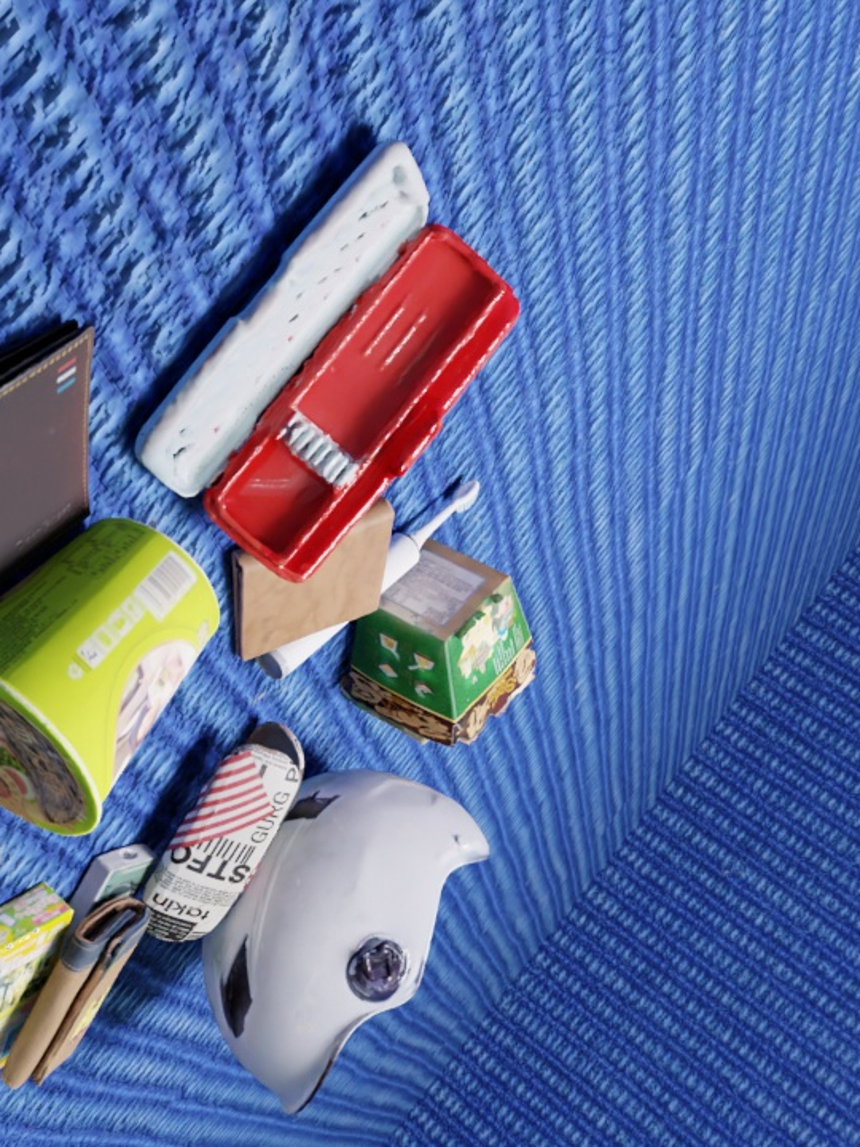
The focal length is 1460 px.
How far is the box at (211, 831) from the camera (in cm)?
101.2
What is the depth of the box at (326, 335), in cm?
75.1
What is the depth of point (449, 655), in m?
1.01
